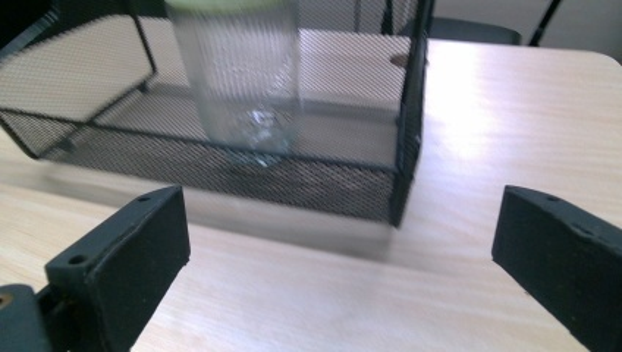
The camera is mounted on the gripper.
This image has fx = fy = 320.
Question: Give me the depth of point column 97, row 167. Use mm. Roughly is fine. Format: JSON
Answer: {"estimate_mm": 251}

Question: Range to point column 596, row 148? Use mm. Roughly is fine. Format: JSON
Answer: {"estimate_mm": 276}

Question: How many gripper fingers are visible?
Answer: Two

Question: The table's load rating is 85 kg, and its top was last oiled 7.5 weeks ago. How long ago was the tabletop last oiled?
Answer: 7.5 weeks ago

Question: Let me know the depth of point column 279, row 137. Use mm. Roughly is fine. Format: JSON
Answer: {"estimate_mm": 230}

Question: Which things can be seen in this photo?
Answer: A black mesh basket, a clear container with a green top, a light wooden table, part of a dark chair and two black gripper fingers.

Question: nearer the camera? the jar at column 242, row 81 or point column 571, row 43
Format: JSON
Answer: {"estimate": "jar at column 242, row 81"}

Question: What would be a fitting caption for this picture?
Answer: A robot gripper reaches toward a mesh organizer on a pale wooden table.

